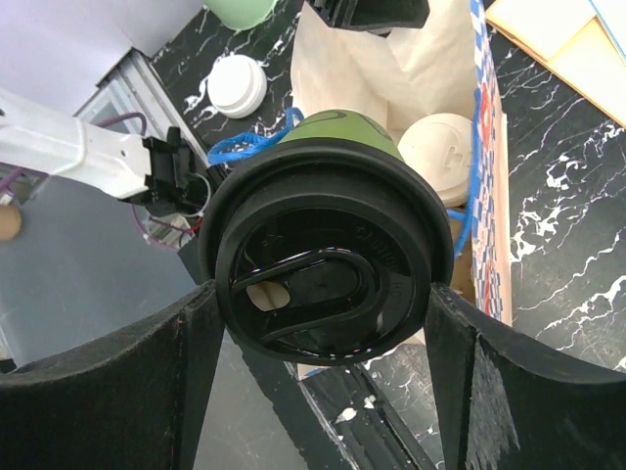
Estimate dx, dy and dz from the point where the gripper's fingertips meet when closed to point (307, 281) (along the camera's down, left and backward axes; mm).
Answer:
(-4, 6, 8)

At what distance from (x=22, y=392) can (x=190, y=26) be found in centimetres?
76.6

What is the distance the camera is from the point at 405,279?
0.443 ft

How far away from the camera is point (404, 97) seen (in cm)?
42.6

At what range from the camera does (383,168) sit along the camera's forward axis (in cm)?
12.8

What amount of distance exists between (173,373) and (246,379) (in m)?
0.514

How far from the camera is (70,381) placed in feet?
0.220

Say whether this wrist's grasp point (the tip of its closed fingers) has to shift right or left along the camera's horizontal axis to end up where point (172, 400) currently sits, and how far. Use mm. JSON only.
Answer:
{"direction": "left", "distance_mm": 38}

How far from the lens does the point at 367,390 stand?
52.3cm

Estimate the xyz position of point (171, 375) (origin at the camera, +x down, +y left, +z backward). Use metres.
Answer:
(0.033, 0.033, -0.103)

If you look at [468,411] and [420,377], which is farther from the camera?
[420,377]

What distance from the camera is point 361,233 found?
132 mm

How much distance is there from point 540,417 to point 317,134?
0.119 meters

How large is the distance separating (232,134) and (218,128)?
2.8cm

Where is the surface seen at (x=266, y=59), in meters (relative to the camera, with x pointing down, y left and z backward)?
(-0.264, 0.069, -0.646)

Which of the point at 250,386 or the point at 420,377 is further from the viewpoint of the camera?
the point at 250,386

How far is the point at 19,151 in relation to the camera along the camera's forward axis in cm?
39.2

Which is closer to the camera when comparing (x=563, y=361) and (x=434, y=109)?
(x=563, y=361)

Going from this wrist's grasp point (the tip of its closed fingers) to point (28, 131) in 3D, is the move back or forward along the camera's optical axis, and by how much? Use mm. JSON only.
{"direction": "forward", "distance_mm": 241}

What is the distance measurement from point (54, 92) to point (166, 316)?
2.561ft

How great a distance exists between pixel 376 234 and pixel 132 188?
0.435 m

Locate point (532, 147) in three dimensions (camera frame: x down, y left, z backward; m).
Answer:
(-0.104, -0.260, -0.482)

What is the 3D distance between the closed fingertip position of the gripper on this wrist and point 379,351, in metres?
0.029

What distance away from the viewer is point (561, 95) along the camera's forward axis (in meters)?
0.476

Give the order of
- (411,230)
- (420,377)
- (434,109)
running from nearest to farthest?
(411,230) < (434,109) < (420,377)

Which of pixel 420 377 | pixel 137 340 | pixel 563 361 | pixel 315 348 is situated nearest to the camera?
pixel 563 361

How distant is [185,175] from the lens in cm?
58.5
